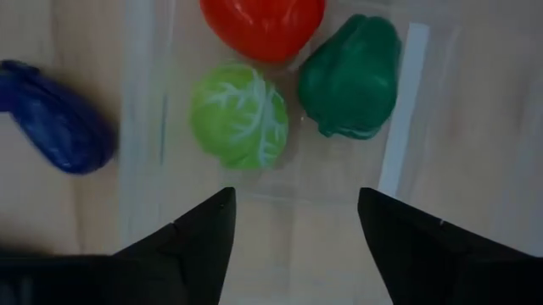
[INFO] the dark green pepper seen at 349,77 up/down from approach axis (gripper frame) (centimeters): 4.7 up
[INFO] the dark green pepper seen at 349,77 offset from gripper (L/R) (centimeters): 2.0 right
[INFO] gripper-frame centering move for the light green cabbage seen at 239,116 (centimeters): 2.3 left, then 3.3 up
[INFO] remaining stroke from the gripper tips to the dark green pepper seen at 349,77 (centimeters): 1.6
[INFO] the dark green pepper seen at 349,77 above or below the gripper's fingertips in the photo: above
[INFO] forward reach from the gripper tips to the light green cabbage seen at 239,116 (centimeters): 1.1
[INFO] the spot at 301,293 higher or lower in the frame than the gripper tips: lower
